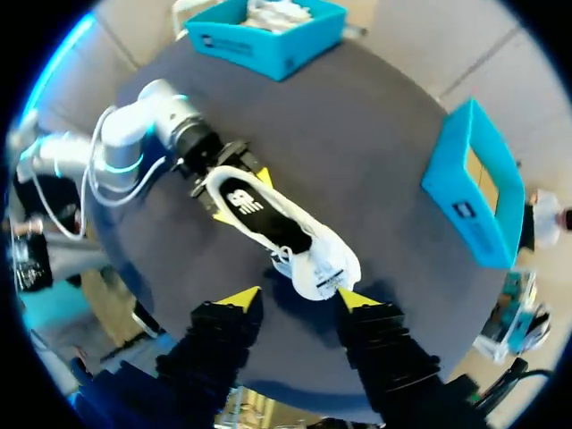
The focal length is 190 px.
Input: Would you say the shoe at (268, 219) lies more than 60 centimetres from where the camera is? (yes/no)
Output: No
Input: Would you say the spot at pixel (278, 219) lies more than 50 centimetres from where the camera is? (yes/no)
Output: No
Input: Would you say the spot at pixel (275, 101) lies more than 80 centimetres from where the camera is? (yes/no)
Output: No
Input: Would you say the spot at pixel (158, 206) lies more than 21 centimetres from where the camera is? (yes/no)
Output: Yes
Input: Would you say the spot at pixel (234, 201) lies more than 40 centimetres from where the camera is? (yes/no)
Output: No
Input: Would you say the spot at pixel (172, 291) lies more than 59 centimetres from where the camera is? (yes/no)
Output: No
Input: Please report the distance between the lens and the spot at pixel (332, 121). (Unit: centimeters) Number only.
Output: 36.2
